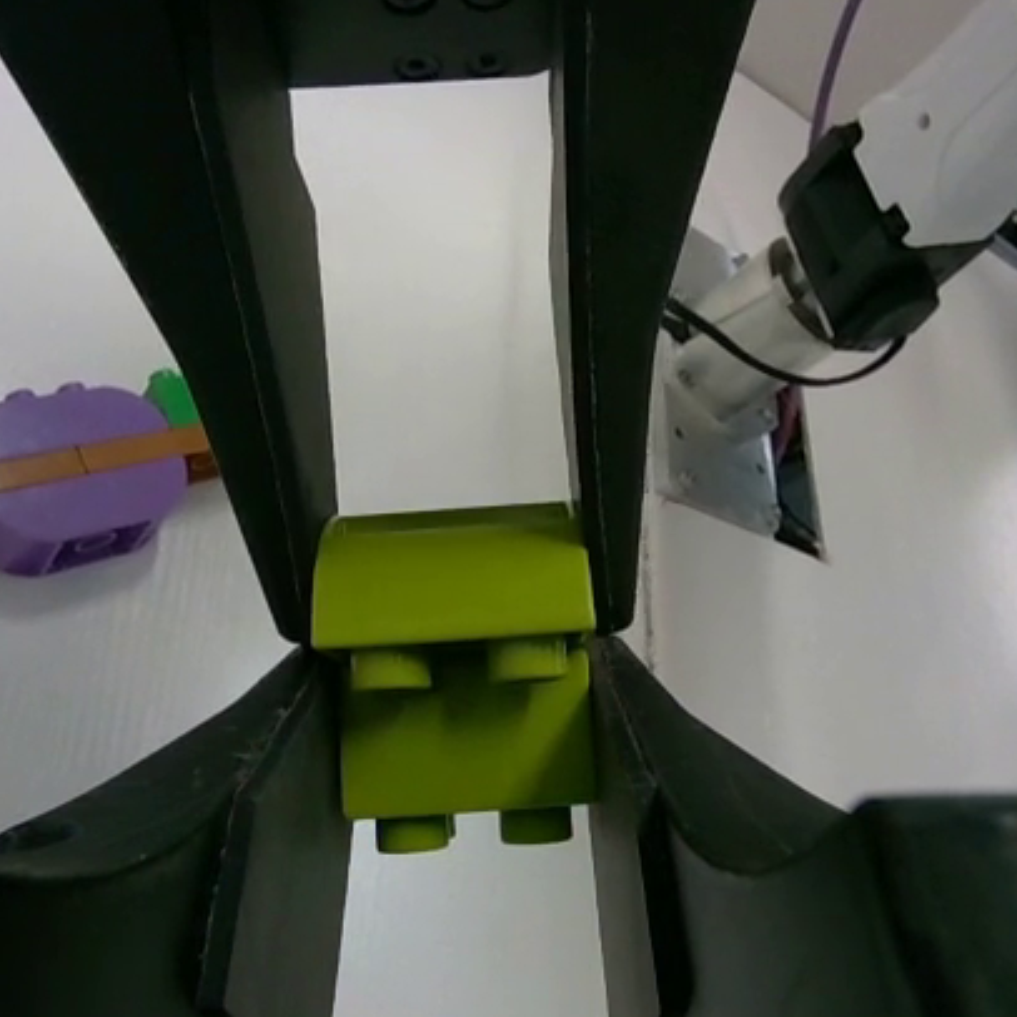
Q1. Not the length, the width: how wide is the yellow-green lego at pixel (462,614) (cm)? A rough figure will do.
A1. 3

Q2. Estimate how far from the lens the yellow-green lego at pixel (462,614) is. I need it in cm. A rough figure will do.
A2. 11

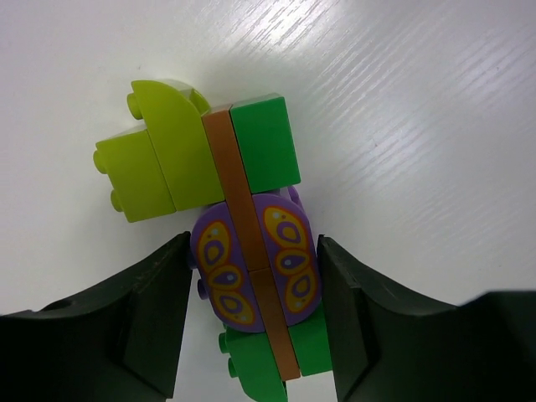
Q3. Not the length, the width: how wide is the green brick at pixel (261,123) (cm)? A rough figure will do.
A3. 2

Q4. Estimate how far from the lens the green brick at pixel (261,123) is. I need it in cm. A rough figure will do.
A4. 11

